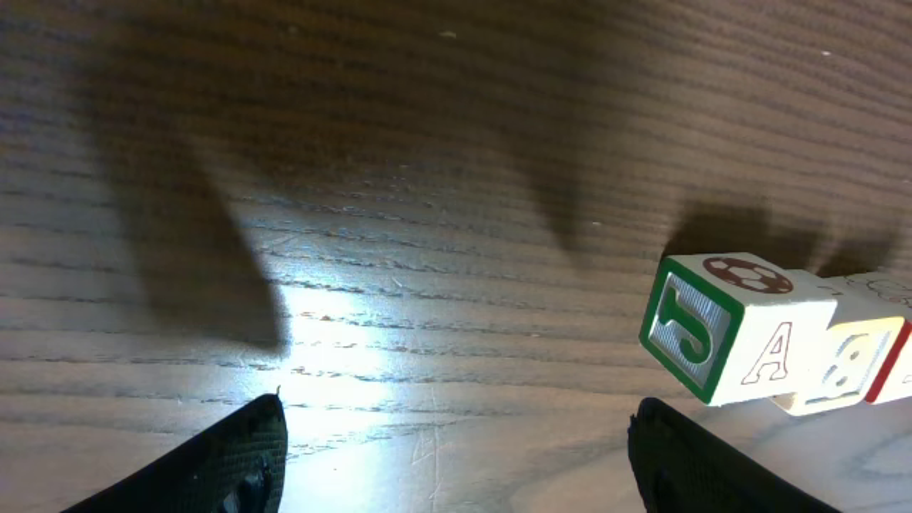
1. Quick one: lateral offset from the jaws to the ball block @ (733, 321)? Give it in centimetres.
5.6 centimetres right
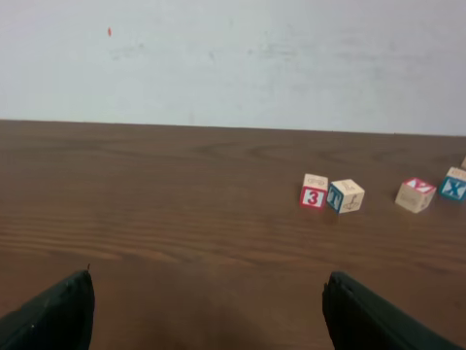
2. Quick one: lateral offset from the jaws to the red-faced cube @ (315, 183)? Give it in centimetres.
13.1 centimetres right
